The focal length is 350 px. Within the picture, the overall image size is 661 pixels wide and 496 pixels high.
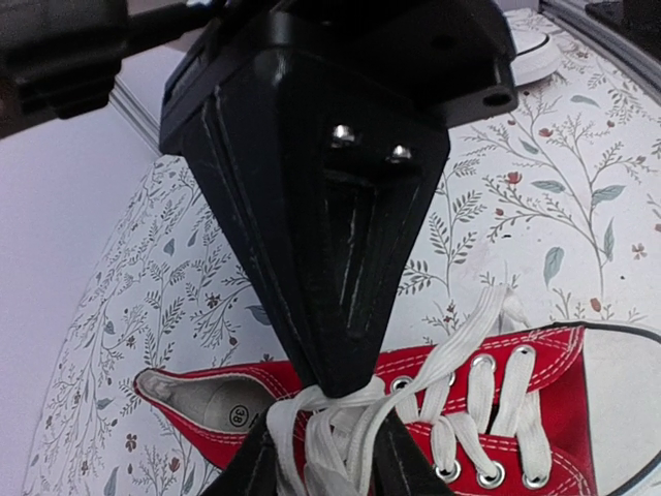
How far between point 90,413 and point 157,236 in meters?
0.228

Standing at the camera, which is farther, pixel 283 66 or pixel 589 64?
pixel 589 64

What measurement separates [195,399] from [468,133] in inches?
10.88

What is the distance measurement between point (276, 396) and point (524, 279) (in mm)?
142

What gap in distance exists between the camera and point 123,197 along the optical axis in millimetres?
548

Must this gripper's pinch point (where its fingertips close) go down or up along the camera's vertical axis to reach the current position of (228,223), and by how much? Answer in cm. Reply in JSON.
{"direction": "up", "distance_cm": 5.7}

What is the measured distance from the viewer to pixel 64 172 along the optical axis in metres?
0.443

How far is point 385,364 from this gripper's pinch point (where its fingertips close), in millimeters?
45

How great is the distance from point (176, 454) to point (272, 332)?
0.116 metres

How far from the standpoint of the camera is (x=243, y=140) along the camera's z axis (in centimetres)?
6.6

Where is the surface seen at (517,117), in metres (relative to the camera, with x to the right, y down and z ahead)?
(0.157, -0.104, 0.250)

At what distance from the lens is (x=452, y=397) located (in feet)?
0.372

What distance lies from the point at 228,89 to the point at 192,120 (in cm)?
2.2

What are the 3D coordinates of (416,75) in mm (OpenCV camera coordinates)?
(22, -42, 80)

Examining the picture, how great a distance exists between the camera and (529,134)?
233 millimetres

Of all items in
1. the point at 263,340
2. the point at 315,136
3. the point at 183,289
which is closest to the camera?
the point at 315,136

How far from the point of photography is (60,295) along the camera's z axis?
398 millimetres

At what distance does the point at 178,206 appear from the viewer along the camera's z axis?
0.430 metres

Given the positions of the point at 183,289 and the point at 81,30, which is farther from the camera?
the point at 183,289

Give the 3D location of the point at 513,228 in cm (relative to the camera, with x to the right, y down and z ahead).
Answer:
(11.4, -0.9, 19.5)

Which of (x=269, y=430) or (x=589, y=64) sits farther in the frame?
(x=589, y=64)

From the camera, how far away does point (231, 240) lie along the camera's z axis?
0.286 feet

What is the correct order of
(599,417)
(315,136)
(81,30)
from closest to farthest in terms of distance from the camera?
(81,30)
(315,136)
(599,417)

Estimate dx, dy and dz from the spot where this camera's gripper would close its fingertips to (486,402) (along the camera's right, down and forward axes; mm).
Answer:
(56, 4, 13)

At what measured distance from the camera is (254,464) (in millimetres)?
64

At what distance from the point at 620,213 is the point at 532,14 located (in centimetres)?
35.6

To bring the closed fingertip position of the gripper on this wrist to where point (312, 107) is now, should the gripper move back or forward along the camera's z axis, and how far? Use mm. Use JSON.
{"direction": "back", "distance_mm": 34}
